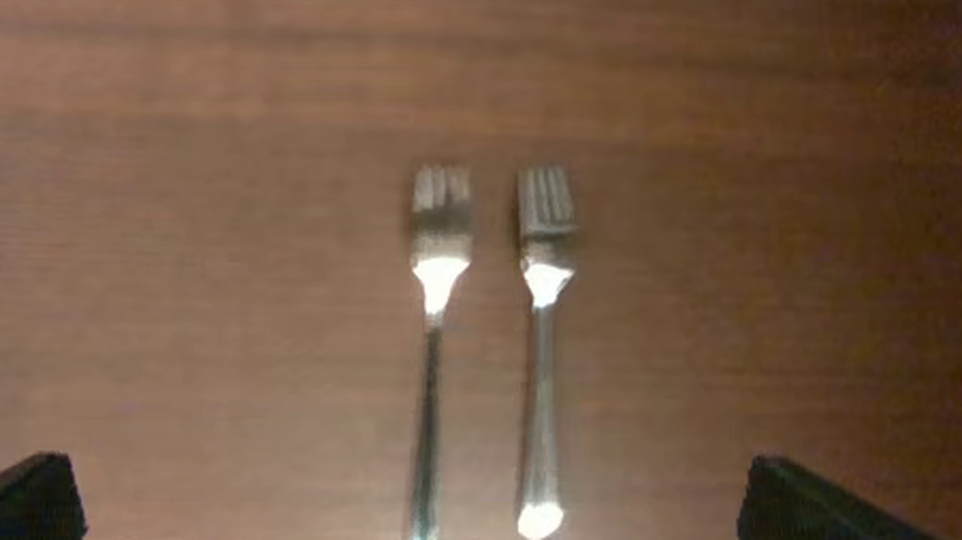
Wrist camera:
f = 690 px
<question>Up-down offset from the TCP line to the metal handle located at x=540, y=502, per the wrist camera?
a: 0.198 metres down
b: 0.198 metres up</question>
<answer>a</answer>
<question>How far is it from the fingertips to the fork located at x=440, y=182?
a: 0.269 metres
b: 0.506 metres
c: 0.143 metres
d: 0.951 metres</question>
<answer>a</answer>
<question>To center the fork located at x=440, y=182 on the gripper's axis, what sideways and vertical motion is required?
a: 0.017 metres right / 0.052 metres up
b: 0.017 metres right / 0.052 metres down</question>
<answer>b</answer>
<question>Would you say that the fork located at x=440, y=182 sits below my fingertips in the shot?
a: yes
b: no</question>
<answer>b</answer>
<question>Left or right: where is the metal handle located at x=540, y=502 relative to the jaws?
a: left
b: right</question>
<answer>b</answer>
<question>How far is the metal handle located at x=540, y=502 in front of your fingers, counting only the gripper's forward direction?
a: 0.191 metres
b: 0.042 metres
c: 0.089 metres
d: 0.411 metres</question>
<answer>a</answer>
